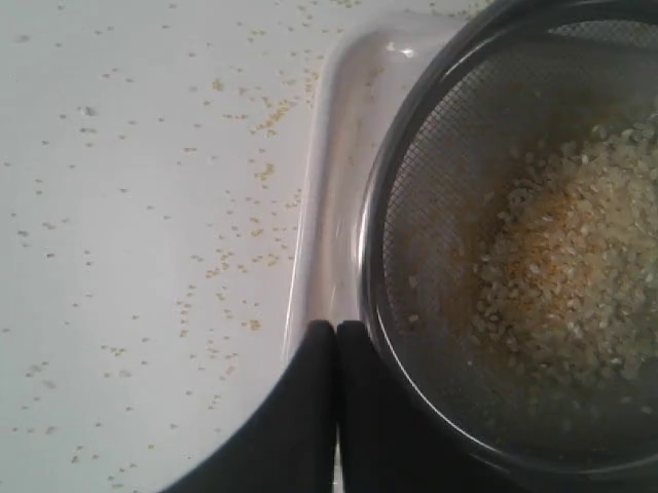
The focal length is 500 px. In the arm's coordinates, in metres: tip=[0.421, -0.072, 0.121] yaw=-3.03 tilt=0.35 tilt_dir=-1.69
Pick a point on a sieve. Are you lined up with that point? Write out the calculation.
Sieve: at (538, 71)
Going straight down, the gripper lands at: (312, 293)
Offset right in the image ≈ 0.090 m
Offset up in the image ≈ 0.093 m
Image right, in the arm's axes = (cos(yaw), sin(yaw)) = (cos(-3.03), sin(-3.03)) = (-0.994, -0.111)
Image up, in the arm's axes = (-sin(yaw), cos(yaw)) = (0.111, -0.994)
Move = offset right * image right + offset up * image up = 0.090 * (-0.994, -0.111) + 0.093 * (0.111, -0.994) = (-0.079, -0.102) m
Target = tip + move = (0.421, -0.072) + (-0.079, -0.102) = (0.342, -0.174) m
Distance to move = sqrt((-0.079)^2 + (-0.102)^2) = 0.129 m
Lined up (within 0.02 m)? 0.129 >= 0.02, so no
